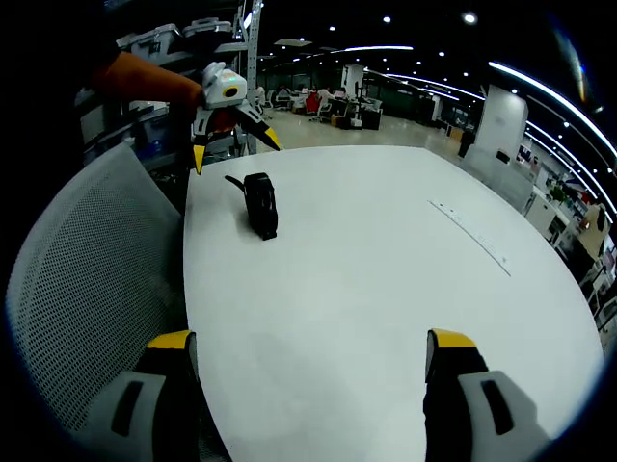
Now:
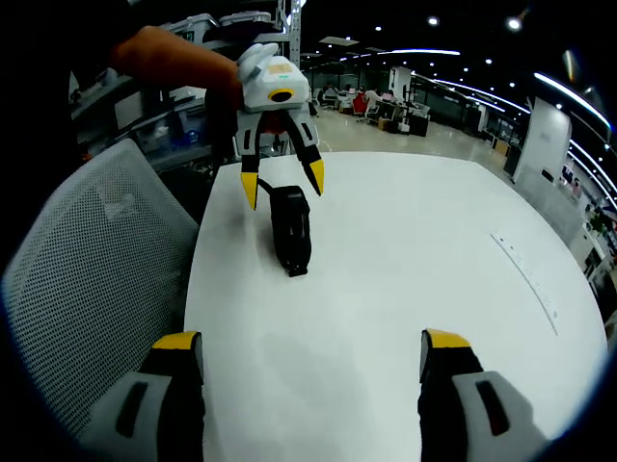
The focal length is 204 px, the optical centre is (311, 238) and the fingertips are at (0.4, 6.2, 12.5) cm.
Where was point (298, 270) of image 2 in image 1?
[269, 234]
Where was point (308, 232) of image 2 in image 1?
[275, 206]
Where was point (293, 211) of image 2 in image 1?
[262, 189]
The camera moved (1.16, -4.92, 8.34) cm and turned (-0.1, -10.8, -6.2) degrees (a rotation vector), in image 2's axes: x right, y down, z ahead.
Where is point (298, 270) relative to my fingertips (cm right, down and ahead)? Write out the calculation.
Same point in image 1: (269, 234)
Lens distortion: small
Without the rotation = (269, 234) rotated by (0.1, 10.8, 6.2) degrees = (309, 231)
Parallax in y = 231 - 270 = -39 px
Pixels from centre = 231 - 238 = -7 px
Depth = (focal length * move down - pixels from centre * move ahead) / parallax = (204 * (-4.92) - (-7) * 8.34) / (-39) = (-1003.68 - (-58.38)) / (-39) = -945.3 / (-39) = 24.2 cm
Right of the camera = (x - centre x) * depth / focal length = (298 - 311) * 24.2 / 204 = -1.5 cm
Down from the camera = (y - centre y) * depth / focal length = (270 - 238) * 24.2 / 204 = 3.8 cm
From the fingertips = (right, down, depth) - fingertips = (-1.5, 3.8, 24.2) - (0.4, 6.2, 12.5) = (-1.9, -2.4, 11.7) cm
Would closing now pinch that exact spot? no
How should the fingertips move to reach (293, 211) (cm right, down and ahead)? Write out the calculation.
Same point in image 1: (262, 189)
Lens distortion: too large to triangulate
Depth by eye: about 22.9 cm
Right of the camera = (x - centre x) * depth / focal length = (293 - 311) * 22.9 / 204 = -2.0 cm
Down from the camera = (y - centre y) * depth / focal length = (211 - 238) * 22.9 / 204 = -3.0 cm
From the fingertips = (right, down, depth) - fingertips = (-2.0, -3.0, 22.9) - (0.4, 6.2, 12.5) = (-2.4, -9.2, 10.4) cm
Would closing now pinch that exact spot? no
